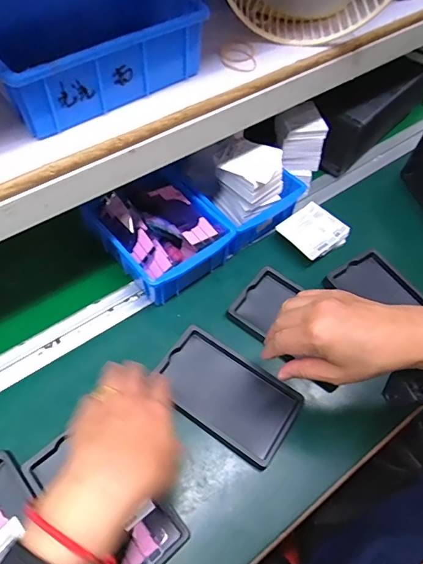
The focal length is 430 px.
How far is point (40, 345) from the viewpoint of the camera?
1.706ft

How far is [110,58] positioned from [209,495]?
42.3 centimetres

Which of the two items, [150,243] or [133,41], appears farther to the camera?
[150,243]

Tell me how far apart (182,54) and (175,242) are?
21.6cm

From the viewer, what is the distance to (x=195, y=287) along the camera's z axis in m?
0.566

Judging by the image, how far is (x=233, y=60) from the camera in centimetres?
46.1

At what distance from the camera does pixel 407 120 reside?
29.71 inches

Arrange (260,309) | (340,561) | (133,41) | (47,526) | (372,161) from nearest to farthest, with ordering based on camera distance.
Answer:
(47,526), (340,561), (133,41), (260,309), (372,161)

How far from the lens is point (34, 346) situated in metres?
0.519

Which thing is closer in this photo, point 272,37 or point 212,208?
point 272,37

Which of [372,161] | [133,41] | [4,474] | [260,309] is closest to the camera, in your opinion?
[133,41]

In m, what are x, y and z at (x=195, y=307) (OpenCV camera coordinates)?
(-0.021, 0.034, 0.554)

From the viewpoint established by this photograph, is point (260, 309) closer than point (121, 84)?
No

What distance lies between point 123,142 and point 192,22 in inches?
4.93

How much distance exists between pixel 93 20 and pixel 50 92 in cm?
15.5

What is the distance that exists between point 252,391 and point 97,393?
201 millimetres

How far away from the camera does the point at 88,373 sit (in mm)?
505

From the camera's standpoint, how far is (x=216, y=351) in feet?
1.702

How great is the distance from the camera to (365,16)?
0.456 metres

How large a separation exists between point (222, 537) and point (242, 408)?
0.131m

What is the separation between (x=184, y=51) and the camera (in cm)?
41.2

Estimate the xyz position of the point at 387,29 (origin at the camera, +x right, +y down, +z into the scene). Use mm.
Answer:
(207, -297, 505)

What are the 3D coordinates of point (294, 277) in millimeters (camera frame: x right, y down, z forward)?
(112, -6, 576)
